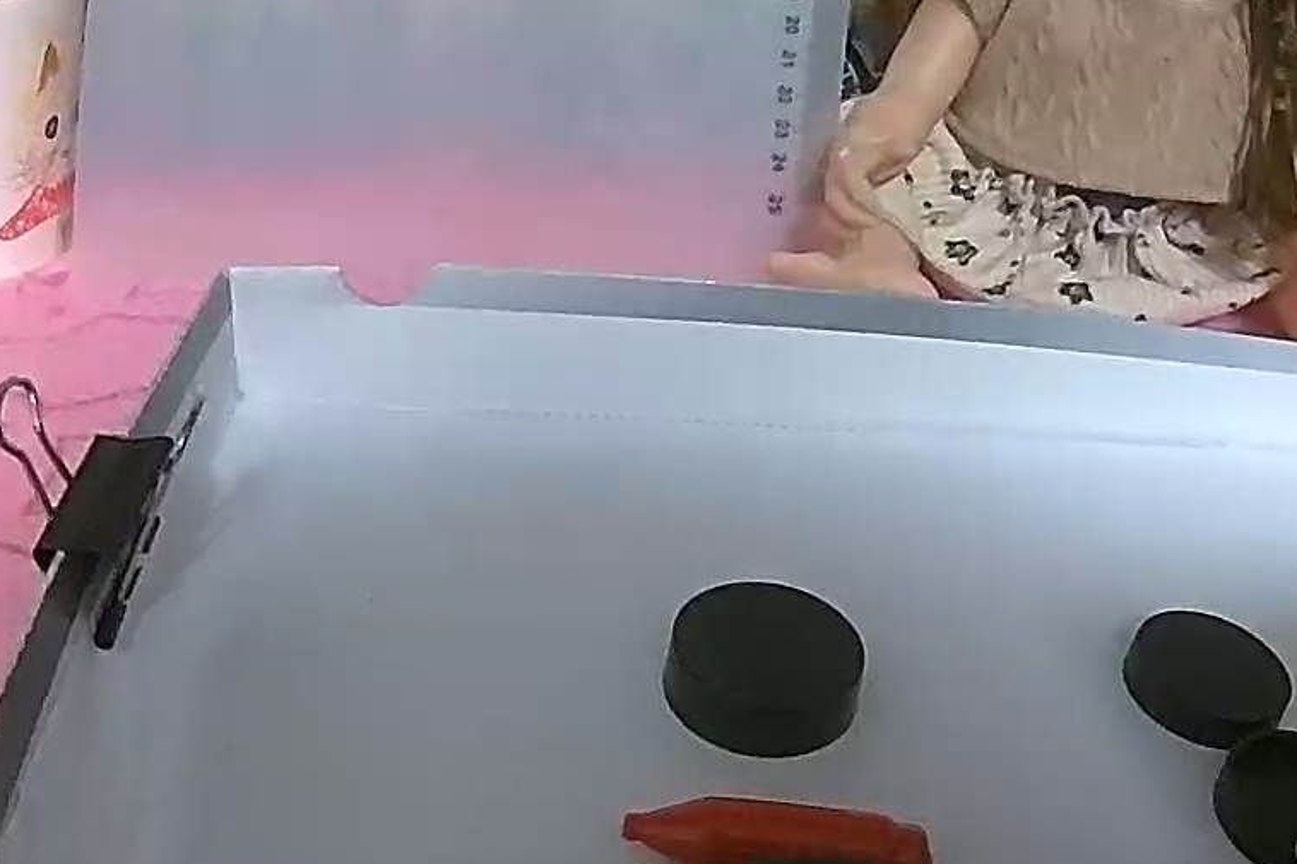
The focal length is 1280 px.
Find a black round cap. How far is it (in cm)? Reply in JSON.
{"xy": [767, 666], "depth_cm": 21.1}
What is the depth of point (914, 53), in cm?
35.8
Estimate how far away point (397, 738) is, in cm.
19.4
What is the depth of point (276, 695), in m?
0.195
